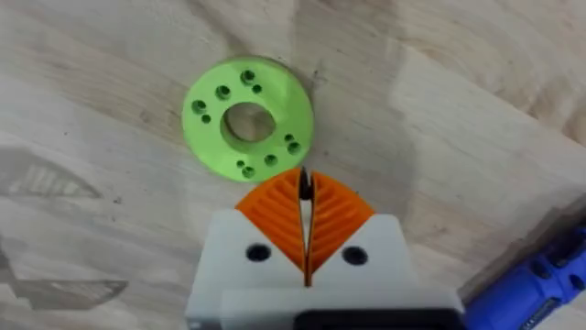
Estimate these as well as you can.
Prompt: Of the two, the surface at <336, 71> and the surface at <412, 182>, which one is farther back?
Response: surface at <412, 182>

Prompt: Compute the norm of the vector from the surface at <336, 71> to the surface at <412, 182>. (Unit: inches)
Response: 5

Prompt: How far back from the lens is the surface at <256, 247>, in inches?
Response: 5

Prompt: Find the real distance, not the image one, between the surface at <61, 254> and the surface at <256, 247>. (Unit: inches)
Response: 11

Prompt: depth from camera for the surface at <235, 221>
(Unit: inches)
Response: 6

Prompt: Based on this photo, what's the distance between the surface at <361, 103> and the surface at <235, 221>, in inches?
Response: 5

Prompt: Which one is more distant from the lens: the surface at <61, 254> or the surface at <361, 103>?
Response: surface at <61, 254>

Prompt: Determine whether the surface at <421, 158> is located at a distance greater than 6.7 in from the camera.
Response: yes

